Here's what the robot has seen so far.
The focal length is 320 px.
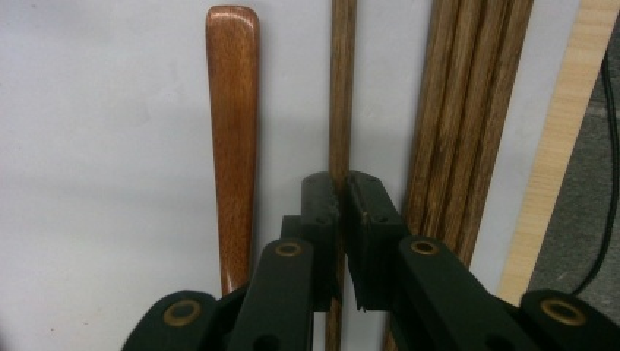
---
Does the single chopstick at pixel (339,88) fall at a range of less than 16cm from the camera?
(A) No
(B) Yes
B
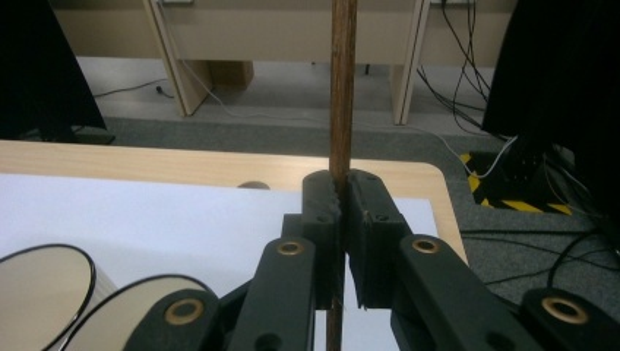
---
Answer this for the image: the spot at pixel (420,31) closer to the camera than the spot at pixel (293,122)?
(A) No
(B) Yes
B
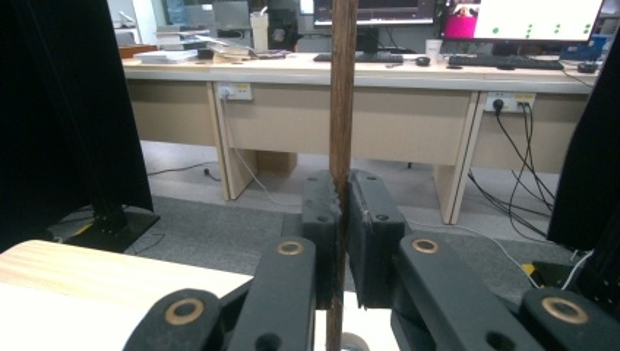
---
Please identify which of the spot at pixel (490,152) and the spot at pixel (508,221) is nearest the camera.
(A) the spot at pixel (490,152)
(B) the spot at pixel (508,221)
A
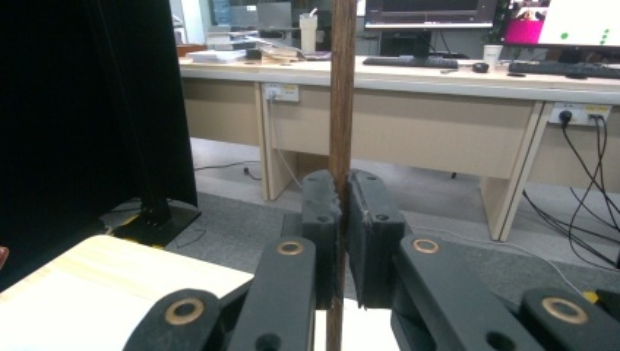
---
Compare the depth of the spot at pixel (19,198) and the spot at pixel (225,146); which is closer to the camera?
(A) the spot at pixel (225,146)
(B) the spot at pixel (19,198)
B
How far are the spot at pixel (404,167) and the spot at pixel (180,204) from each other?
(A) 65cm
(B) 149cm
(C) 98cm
B
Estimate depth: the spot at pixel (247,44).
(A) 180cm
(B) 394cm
A
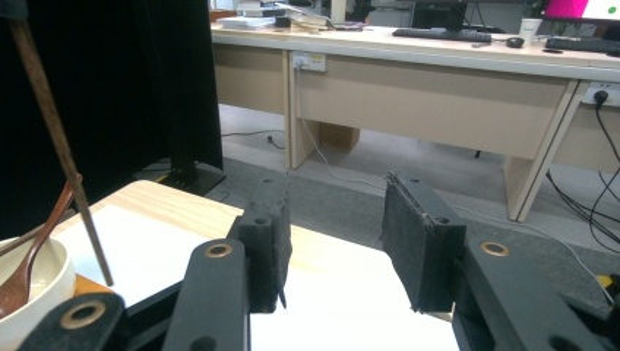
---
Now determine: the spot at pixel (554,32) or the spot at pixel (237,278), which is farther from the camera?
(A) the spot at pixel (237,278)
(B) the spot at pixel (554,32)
B
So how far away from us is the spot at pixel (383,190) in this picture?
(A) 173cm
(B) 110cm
A
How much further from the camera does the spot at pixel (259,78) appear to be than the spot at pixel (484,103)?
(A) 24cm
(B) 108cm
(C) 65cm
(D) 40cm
D
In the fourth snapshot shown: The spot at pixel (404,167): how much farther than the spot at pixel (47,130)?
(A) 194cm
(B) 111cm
B
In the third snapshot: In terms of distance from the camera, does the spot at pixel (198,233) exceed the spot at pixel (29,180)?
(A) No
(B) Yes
B
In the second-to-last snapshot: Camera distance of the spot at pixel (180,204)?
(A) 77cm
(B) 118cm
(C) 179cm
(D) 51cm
C
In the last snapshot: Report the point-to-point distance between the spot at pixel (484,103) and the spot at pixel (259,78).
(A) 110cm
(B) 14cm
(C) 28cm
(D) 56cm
A
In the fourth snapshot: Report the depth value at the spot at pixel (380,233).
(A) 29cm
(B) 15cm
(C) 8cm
C
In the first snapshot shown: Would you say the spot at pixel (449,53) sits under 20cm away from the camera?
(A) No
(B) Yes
B
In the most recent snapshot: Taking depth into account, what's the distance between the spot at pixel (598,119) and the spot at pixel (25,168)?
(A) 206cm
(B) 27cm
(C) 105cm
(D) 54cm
A
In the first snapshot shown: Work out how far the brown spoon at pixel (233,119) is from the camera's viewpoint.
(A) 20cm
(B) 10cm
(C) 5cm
B
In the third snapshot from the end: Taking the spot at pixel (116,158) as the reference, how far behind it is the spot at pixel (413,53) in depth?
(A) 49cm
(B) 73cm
A
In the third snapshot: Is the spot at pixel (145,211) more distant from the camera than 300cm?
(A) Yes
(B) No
B
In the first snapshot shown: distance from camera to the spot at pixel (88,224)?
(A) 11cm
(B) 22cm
A
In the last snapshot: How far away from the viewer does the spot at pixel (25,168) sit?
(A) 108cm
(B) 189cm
A
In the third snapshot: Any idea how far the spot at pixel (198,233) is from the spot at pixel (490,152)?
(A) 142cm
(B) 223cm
A
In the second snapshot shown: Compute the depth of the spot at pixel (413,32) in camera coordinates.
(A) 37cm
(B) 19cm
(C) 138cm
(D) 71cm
C
